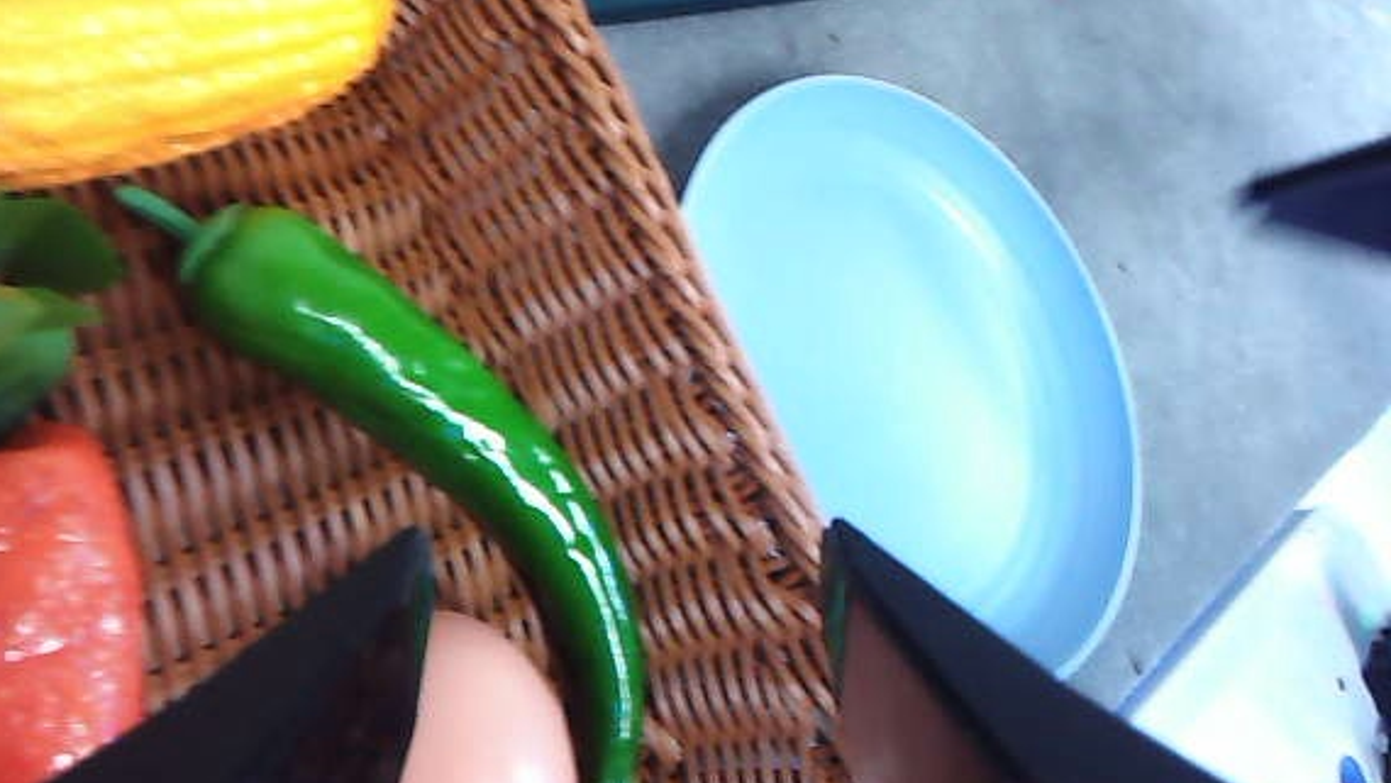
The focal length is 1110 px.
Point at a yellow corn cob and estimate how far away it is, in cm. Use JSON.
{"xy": [59, 57], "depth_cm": 20.2}
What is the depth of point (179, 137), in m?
0.23
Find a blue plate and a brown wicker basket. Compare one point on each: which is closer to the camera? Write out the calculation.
Blue plate: pixel (911, 301), depth ≈ 39.6 cm
Brown wicker basket: pixel (489, 167), depth ≈ 27.6 cm
Compare the depths: 27.6 < 39.6
Closer: brown wicker basket
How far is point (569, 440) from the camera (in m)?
0.28
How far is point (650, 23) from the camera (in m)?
0.37
